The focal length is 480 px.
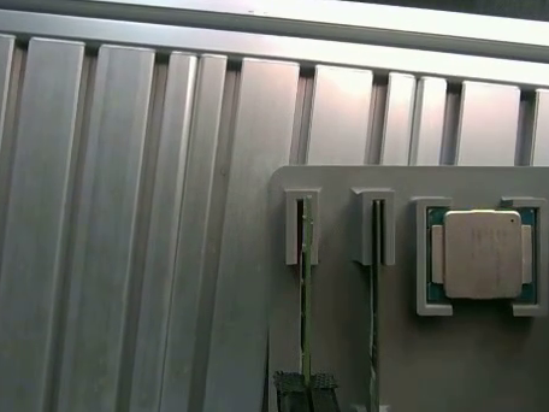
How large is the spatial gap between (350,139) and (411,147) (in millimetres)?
33

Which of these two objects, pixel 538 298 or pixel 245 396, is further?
pixel 245 396

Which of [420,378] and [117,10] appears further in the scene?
[117,10]

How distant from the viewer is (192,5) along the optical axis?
261 millimetres

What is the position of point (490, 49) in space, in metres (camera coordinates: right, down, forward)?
(0.118, -0.085, 0.256)

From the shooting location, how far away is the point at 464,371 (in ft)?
0.79

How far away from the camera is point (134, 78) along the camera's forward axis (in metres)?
0.26

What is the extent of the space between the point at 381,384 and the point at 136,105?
197 millimetres

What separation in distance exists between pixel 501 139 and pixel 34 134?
254 mm

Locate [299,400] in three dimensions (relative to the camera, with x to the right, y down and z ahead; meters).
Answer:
(0.006, 0.050, 0.122)

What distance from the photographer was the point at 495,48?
10.08 inches

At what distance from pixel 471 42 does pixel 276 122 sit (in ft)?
0.38

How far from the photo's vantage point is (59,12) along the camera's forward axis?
0.26 meters

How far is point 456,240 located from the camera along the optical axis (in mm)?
230

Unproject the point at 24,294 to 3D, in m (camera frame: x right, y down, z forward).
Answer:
(-0.136, 0.048, 0.258)

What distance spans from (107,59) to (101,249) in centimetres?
10.4

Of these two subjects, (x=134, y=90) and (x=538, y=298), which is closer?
(x=538, y=298)

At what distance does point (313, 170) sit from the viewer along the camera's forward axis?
0.817 ft

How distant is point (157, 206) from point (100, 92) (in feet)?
0.23

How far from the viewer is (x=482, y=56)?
0.844 ft

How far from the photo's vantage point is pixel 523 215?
9.15 inches
